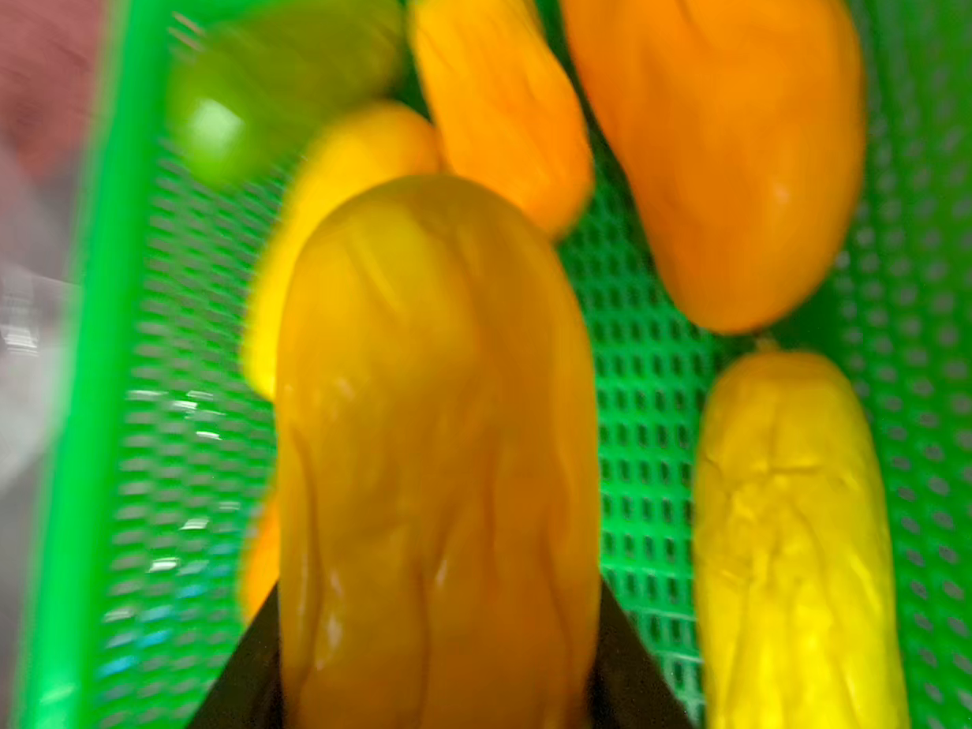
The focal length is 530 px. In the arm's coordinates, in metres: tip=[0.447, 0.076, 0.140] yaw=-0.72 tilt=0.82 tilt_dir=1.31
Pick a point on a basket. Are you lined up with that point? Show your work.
Basket: pixel (84, 397)
Where the gripper would land if lowered straight down: (440, 588)
Error right in the picture: about -0.140 m
Error up in the picture: about 0.034 m
Picture right, in the arm's axes = (cos(yaw), sin(yaw)) = (cos(-0.72), sin(-0.72)) = (0.752, -0.659)
Picture up, in the arm's axes = (-sin(yaw), cos(yaw)) = (0.659, 0.752)
Move = error right * picture right + error up * picture up = -0.140 * (0.752, -0.659) + 0.034 * (0.659, 0.752) = (-0.083, 0.118) m
New position = tip + move = (0.447, 0.076) + (-0.083, 0.118) = (0.364, 0.194) m
Length of the move = sqrt((-0.083)^2 + 0.118^2) = 0.144 m
Lined up (within 0.02 m)? 0.144 >= 0.02, so no
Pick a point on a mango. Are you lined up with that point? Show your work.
Mango: pixel (435, 461)
Where the gripper would land if lowered straight down: (440, 588)
Error right in the picture: about 0.013 m
Error up in the picture: about 0.022 m
Picture right, in the arm's axes = (cos(yaw), sin(yaw)) = (cos(-0.72), sin(-0.72)) = (0.752, -0.659)
Picture up, in the arm's axes = (-sin(yaw), cos(yaw)) = (0.659, 0.752)
Move = error right * picture right + error up * picture up = 0.013 * (0.752, -0.659) + 0.022 * (0.659, 0.752) = (0.024, 0.008) m
New position = tip + move = (0.447, 0.076) + (0.024, 0.008) = (0.471, 0.084) m
Length of the move = sqrt(0.024^2 + 0.008^2) = 0.025 m
Lined up (within 0.02 m)? 0.025 >= 0.02, so no
